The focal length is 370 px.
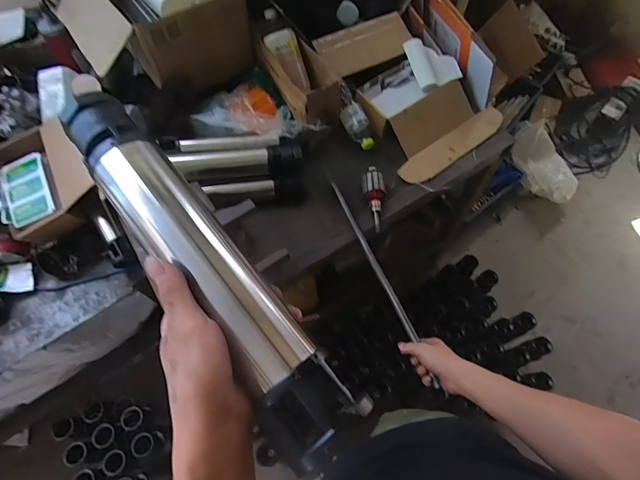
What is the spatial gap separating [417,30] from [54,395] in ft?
5.49

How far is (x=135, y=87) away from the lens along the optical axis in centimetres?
103.1

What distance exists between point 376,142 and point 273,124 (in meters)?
0.27

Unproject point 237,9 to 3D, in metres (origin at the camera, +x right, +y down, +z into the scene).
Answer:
(-0.193, -0.543, 0.884)

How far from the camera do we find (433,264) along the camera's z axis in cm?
147.4

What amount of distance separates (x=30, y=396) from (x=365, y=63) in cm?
141.8

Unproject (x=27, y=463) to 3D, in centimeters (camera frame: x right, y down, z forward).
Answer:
(-98.5, 75.1, 128.0)

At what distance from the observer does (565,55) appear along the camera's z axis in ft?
6.89

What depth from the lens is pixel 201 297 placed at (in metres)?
0.28

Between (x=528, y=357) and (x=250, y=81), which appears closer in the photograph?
(x=250, y=81)

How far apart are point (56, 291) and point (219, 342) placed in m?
0.89

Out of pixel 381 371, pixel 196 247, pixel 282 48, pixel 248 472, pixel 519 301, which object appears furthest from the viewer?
pixel 519 301

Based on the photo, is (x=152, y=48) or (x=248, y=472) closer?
(x=248, y=472)

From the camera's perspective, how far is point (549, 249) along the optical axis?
5.590 ft

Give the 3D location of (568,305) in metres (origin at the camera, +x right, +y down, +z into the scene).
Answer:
(1.077, 0.285, 1.594)

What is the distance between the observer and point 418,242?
4.776ft

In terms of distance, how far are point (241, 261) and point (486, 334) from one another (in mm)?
1036

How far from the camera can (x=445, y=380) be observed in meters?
0.59

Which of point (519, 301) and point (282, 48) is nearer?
point (282, 48)

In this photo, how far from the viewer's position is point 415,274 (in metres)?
1.44

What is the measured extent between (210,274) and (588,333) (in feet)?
5.89

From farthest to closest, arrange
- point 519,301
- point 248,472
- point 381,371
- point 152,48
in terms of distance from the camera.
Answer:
point 519,301, point 381,371, point 152,48, point 248,472

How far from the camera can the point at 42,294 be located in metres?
0.93
